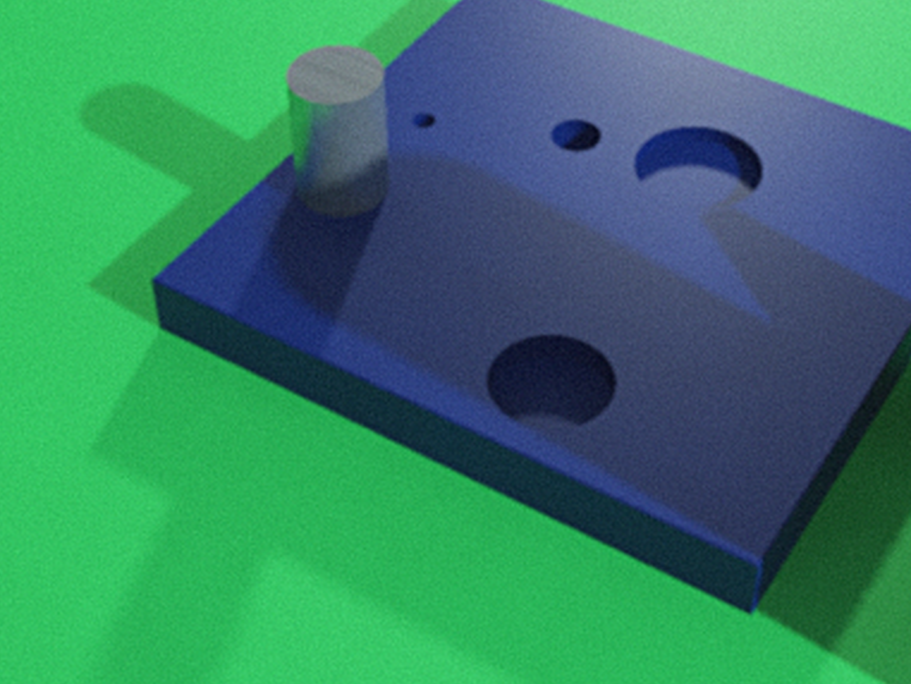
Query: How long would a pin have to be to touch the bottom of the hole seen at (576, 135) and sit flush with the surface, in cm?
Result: 0.8
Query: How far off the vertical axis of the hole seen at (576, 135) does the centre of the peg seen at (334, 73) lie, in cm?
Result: 6.0
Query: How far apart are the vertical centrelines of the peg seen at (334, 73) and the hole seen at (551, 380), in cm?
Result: 8.1
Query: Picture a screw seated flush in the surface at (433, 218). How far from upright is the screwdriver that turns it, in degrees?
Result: 0
